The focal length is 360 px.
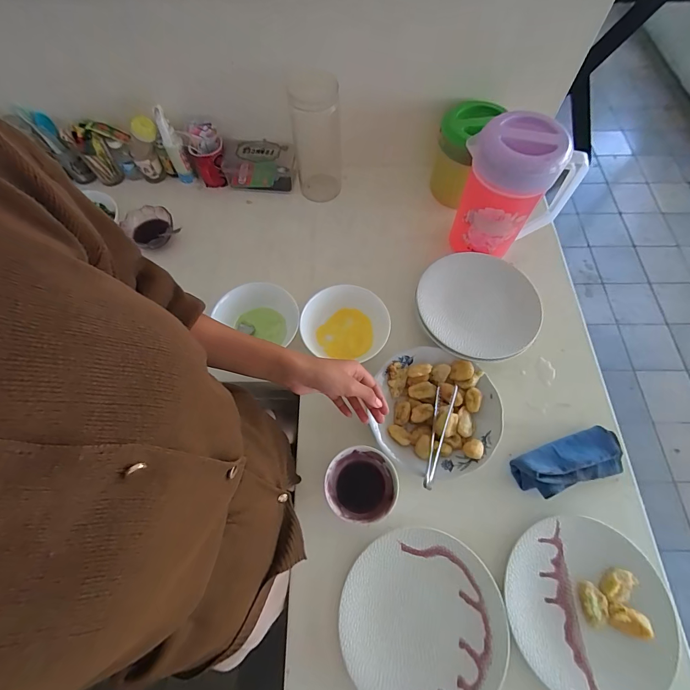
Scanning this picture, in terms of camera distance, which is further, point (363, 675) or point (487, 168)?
point (487, 168)

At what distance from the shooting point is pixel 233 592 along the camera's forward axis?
13.99 inches

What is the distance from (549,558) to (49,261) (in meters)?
0.624

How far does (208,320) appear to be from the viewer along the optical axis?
0.425m

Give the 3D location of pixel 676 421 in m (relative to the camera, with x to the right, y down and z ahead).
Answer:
(1.292, 0.299, 1.394)

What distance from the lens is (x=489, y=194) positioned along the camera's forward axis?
563 millimetres

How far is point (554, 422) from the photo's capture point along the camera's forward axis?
569 millimetres

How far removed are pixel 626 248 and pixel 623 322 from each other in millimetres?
475

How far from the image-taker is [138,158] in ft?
2.468

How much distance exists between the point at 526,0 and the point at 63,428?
854 mm

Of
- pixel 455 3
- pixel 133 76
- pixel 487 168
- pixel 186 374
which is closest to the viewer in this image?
pixel 186 374

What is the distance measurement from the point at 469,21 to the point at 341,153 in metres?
0.307

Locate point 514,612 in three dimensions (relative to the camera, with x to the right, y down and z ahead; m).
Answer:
(0.215, 0.340, 0.454)

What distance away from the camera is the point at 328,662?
44.7 centimetres

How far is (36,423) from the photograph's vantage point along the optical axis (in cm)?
17.7

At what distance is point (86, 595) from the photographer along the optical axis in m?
0.181

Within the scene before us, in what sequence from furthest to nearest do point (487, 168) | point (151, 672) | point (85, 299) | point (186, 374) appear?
point (487, 168)
point (151, 672)
point (186, 374)
point (85, 299)

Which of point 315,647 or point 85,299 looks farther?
point 315,647

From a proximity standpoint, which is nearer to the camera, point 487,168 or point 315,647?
point 315,647

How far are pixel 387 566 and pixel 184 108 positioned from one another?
2.879 ft

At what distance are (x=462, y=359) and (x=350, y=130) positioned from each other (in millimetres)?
467

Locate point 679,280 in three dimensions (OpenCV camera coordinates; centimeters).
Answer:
(159.1, -30.8, 170.2)

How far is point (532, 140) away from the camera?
522 mm
